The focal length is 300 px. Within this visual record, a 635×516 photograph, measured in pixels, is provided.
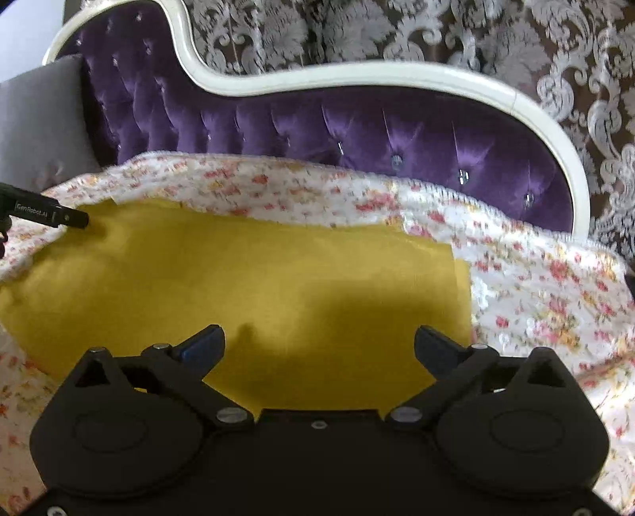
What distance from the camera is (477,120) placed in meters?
0.322

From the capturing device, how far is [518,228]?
0.311 metres

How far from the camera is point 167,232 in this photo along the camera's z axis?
0.269 meters

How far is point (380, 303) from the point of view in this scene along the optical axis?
0.203 m

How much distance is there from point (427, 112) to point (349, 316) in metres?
0.309

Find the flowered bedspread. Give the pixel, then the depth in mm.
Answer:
(547, 301), 221 mm

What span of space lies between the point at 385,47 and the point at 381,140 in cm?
15.8

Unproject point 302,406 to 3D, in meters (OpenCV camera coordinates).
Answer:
(-0.010, 0.077, 0.144)

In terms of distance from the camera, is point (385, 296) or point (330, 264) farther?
point (330, 264)

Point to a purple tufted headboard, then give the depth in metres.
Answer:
(357, 127), 0.393 metres

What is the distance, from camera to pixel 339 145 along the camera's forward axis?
41.5cm

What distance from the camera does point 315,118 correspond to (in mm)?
417

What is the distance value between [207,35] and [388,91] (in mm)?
421

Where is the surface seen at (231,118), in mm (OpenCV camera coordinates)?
(-168, -268, 494)

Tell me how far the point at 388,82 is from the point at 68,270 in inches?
18.27

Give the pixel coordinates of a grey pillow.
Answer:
[35,119]

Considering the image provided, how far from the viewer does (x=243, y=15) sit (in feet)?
1.408

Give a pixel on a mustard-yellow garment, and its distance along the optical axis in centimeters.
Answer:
(253,285), 21.6 centimeters

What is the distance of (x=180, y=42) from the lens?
0.483 m

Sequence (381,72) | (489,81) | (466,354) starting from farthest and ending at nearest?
1. (381,72)
2. (489,81)
3. (466,354)

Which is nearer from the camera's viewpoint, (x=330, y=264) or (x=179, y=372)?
(x=179, y=372)
